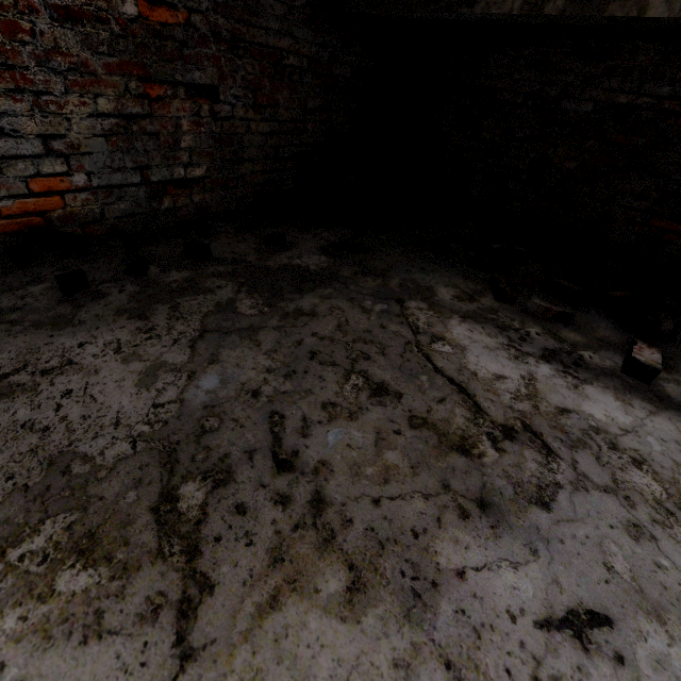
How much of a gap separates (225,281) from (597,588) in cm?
205

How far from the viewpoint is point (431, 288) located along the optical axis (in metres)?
2.28

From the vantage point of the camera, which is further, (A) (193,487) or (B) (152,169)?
(B) (152,169)

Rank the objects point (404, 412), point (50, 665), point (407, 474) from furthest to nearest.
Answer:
1. point (404, 412)
2. point (407, 474)
3. point (50, 665)

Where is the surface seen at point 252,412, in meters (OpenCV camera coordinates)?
(-0.33, 0.27, 1.27)

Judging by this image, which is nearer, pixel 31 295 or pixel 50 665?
pixel 50 665

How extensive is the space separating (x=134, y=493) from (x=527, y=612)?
43.5 inches

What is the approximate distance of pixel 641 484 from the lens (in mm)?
1220

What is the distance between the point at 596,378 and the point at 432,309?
89 cm

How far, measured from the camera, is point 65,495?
3.14ft

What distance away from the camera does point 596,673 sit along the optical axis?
31.0 inches

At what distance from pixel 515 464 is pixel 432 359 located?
59cm

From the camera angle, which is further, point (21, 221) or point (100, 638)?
point (21, 221)

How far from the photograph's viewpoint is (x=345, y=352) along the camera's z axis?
1.62m

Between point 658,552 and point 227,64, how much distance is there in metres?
3.43

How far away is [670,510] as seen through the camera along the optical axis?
1.15 m

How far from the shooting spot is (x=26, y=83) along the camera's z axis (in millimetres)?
1708

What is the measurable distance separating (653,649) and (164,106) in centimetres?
329

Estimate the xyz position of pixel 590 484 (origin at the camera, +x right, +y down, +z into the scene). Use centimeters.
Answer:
(88, 51, 119)

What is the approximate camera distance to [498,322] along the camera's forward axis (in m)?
2.02

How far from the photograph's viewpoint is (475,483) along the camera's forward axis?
1144 millimetres

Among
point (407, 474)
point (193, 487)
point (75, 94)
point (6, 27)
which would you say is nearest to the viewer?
point (193, 487)

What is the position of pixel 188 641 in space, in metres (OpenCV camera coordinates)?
(-0.33, 0.66, 0.75)
